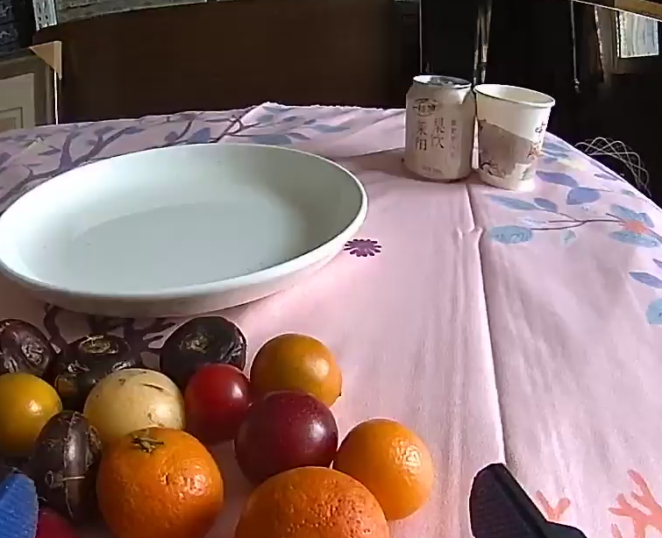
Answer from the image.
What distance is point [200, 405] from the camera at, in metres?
About 0.207 m.
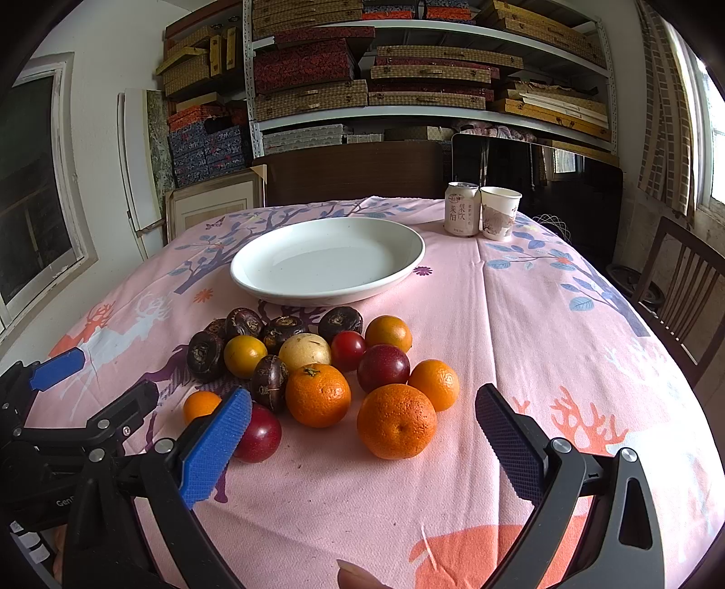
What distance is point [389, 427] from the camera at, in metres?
About 0.142 m.
